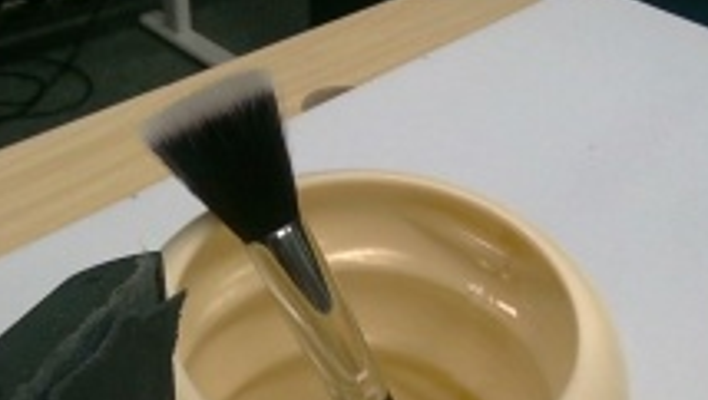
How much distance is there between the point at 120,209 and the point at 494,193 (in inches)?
6.52

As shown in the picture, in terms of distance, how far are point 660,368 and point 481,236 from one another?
13.2 cm

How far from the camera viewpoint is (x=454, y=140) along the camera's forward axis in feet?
1.200

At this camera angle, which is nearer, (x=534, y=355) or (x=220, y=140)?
(x=220, y=140)

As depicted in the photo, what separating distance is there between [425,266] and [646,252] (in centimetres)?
16.6

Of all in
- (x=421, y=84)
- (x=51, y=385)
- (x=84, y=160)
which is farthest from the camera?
(x=421, y=84)

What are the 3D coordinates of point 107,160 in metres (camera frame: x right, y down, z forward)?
(-0.123, -0.019, 0.370)

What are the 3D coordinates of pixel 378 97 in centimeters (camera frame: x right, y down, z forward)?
(1.4, -5.5, 39.3)

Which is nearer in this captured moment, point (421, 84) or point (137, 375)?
point (137, 375)

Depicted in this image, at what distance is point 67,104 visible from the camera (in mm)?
1581

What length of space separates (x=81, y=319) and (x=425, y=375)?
134 mm

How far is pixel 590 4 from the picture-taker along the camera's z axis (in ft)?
1.671

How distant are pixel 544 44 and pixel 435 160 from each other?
0.154 meters

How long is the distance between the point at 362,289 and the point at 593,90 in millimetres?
278

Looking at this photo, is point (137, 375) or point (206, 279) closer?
point (137, 375)

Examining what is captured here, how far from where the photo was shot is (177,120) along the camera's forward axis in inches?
5.46

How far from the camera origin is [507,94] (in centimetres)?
40.6

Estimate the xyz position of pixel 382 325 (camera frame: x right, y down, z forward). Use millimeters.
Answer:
(8, 34, 193)

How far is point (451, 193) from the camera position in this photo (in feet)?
0.555

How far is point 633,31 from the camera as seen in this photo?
0.479 meters

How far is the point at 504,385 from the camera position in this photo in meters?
0.179

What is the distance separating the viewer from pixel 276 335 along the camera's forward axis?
0.193 meters

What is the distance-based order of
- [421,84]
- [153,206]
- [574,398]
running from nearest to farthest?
1. [574,398]
2. [153,206]
3. [421,84]
